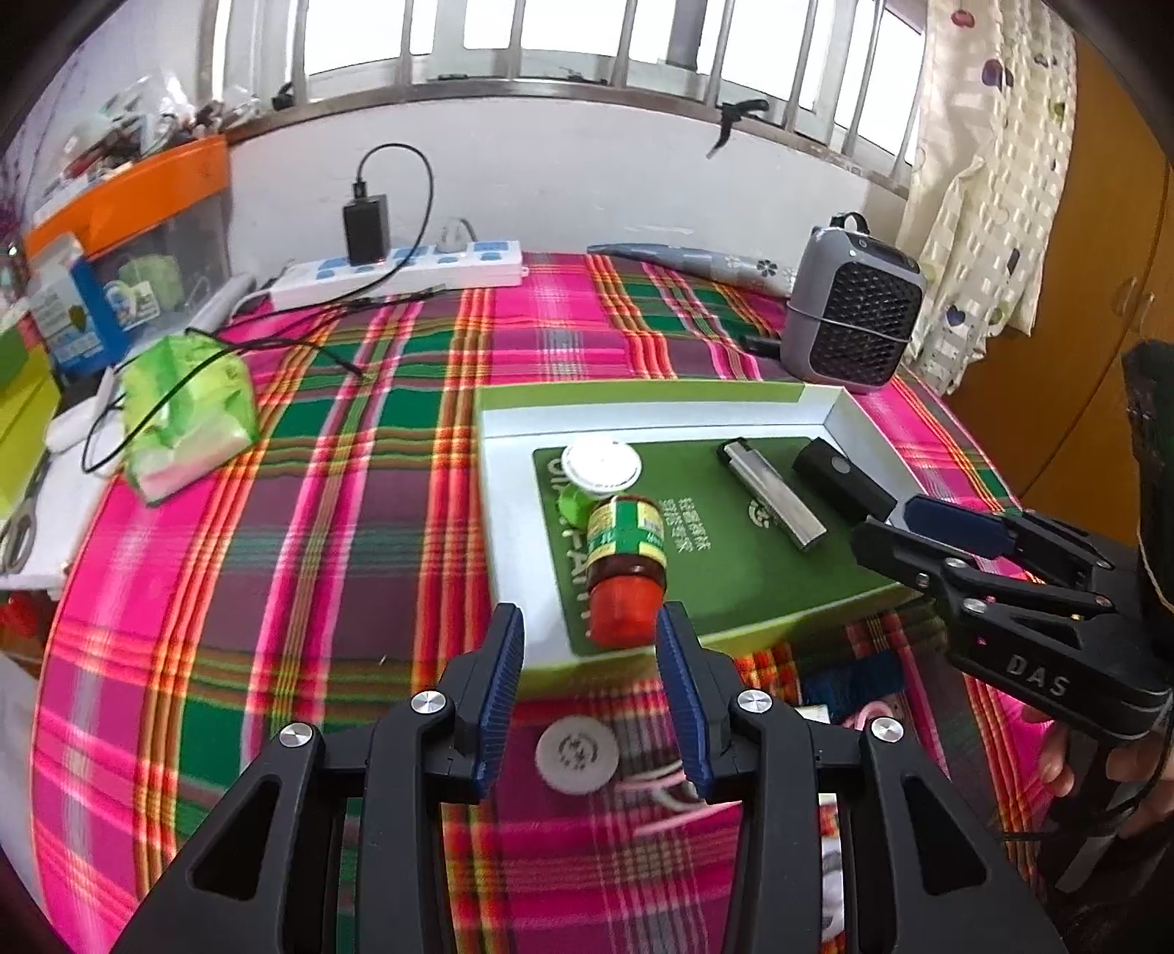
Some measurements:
Query: Assuming the lens faces north, is the white disc west or east of the silver lighter?
Result: West
Query: If this photo were rotated 90 degrees counterclockwise, would the silver lighter end up nearer the bottom or top?
Result: Top
Query: If this photo were rotated 90 degrees clockwise, would the red cap at (626, 612) end up above or below the black block at (844, 481)?
Result: Above
Query: To swap the red cap at (626, 612) and the black block at (844, 481), which way should someone at the camera slide the red cap at (626, 612), right or left?
Result: Right
